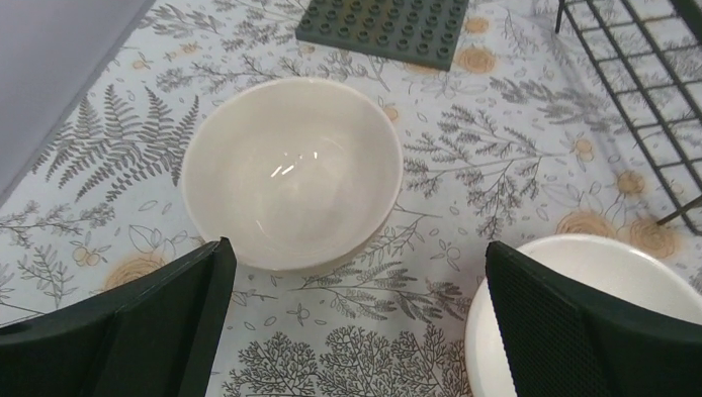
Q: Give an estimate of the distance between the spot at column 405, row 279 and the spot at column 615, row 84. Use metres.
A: The actual distance between the spot at column 405, row 279 and the spot at column 615, row 84 is close to 0.225 meters.
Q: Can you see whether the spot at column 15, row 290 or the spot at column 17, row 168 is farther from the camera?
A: Checking the spot at column 15, row 290 against the spot at column 17, row 168, the farther from the camera turns out to be the spot at column 17, row 168.
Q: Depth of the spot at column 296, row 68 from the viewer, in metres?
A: The distance between the lens and the spot at column 296, row 68 is 0.342 meters.
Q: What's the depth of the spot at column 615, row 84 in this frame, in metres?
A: The range from the camera to the spot at column 615, row 84 is 0.322 meters.
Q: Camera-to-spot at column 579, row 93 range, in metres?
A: In camera coordinates, the spot at column 579, row 93 has a depth of 0.319 meters.
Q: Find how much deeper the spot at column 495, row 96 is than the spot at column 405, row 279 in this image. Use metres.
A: The difference in camera distance, the spot at column 495, row 96 minus the spot at column 405, row 279, is 0.059 meters.
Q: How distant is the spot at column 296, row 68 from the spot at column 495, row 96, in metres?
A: The actual distance between the spot at column 495, row 96 and the spot at column 296, row 68 is close to 0.154 meters.
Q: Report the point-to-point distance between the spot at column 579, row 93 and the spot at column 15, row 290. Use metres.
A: The distance from the spot at column 579, row 93 to the spot at column 15, row 290 is 0.404 meters.
